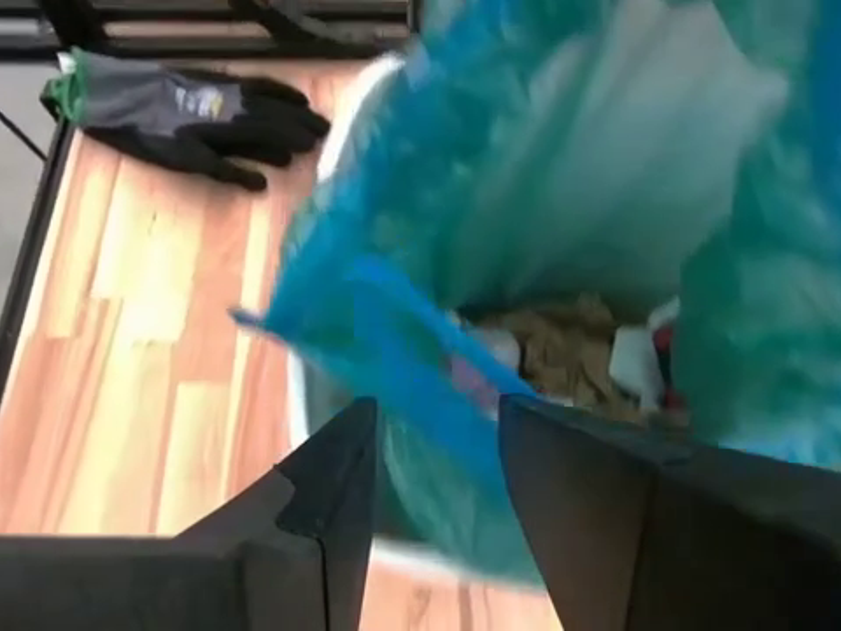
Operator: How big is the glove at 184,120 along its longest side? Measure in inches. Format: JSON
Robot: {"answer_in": 9.8}
